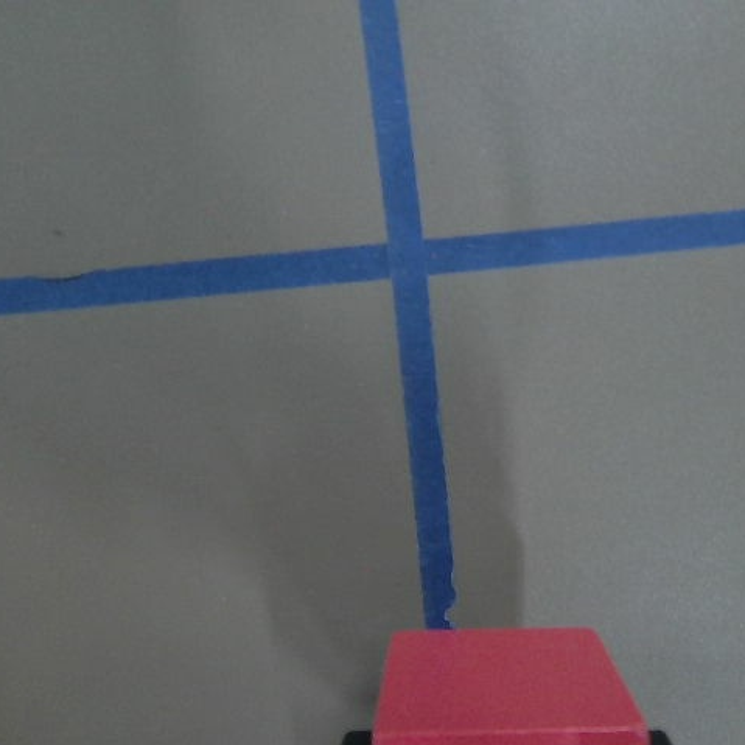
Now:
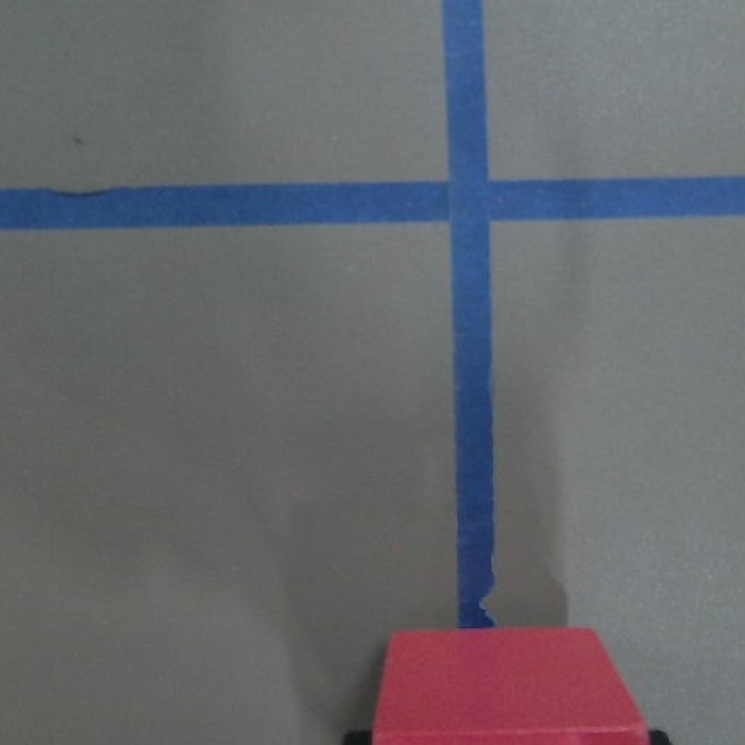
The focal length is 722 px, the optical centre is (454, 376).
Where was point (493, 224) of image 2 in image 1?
[431, 278]
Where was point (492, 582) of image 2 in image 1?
[453, 596]
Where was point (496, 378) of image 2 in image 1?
[444, 415]
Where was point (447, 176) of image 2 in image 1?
[385, 239]
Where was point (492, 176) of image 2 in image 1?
[426, 236]
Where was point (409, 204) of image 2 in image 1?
[354, 266]
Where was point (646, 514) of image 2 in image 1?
[588, 526]
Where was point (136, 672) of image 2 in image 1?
[143, 696]
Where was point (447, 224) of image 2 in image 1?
[388, 281]
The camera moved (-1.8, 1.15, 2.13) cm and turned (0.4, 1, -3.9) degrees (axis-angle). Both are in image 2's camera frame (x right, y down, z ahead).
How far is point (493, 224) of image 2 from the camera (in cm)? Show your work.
In image 1: (431, 278)
Lens distortion: small
Corrected for the turn = (431, 278) rotated by (-0.4, -1, 3.9) degrees = (425, 281)
Shift in x = 425 - 493 = -68 px
Pixels from centre = 425 - 454 = -29 px
Depth = (focal length * move right - pixels from centre * move ahead) / shift = (722 * (-1.8) - (-29) * 2.13) / (-68) = (-1299.6 - (-61.77)) / (-68) = -1237.83 / (-68) = 18.2 cm
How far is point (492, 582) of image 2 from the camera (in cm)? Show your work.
In image 1: (453, 596)
Lens distortion: small
Corrected for the turn = (453, 596) rotated by (-0.4, -1, 3.9) degrees = (425, 601)
Shift in x = 425 - 492 = -67 px
Pixels from centre = 425 - 454 = -29 px
Depth = (focal length * move right - pixels from centre * move ahead) / shift = (722 * (-1.8) - (-29) * 2.13) / (-67) = (-1299.6 - (-61.77)) / (-67) = -1237.83 / (-67) = 18.5 cm
